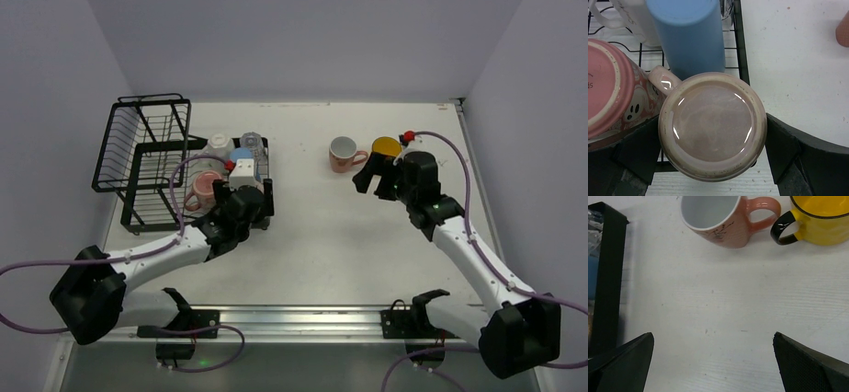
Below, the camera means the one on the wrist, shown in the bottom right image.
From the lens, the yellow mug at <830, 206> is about 28.0 cm away.
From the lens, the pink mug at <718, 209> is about 27.1 cm away.
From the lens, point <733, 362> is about 30.2 cm away.
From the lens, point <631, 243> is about 42.5 cm away.
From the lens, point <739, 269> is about 32.3 cm away.
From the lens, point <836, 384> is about 7.0 cm away.
